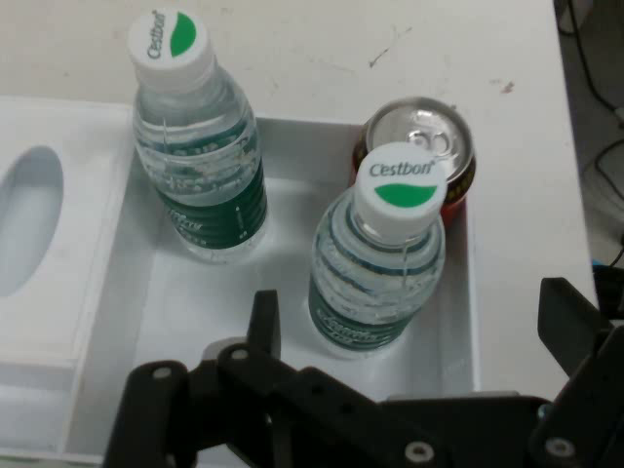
| depth to point (57, 134) (cm) | 34 |
| point (501, 296) distance from viewpoint (cm) | 39 |
| point (209, 335) z distance from camera (cm) | 37 |
| point (19, 238)/point (219, 236) farther from lens | point (19, 238) |
| depth of point (110, 329) (cm) | 32 |
| point (583, 225) camera depth (cm) | 41 |
| direct distance point (209, 335)–point (219, 236) (cm) | 7 |
